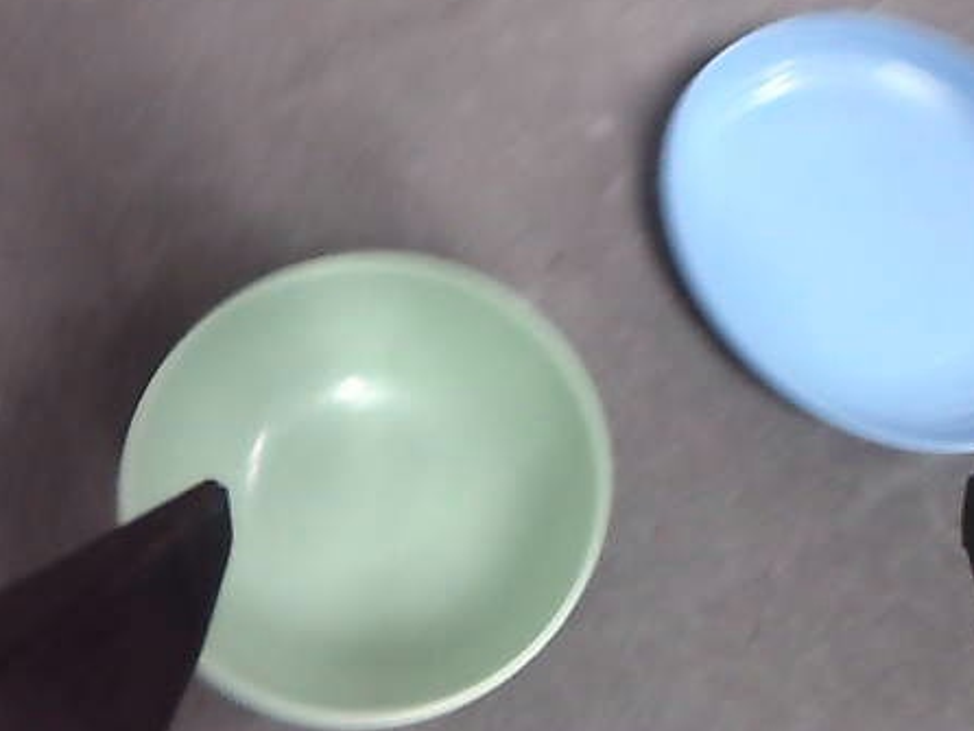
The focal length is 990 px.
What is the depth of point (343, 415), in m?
0.351
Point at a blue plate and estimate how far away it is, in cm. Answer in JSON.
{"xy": [894, 230], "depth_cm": 43.1}
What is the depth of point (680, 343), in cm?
39.0
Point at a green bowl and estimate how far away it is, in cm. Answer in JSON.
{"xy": [398, 426], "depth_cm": 35.3}
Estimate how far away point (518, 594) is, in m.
0.308
